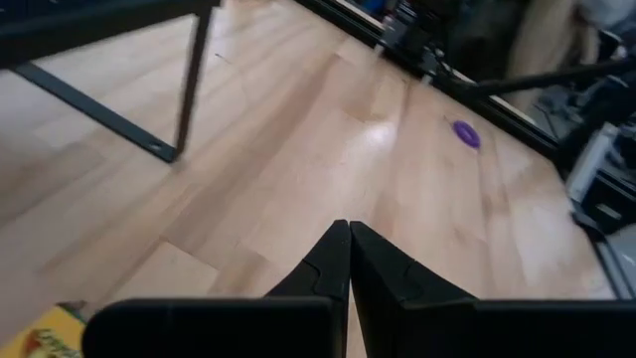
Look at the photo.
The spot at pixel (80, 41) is 0.128 m above the table.
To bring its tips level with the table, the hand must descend 0.123 m.
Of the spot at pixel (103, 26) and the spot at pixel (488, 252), the spot at pixel (488, 252) is lower.
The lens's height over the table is 0.203 m.
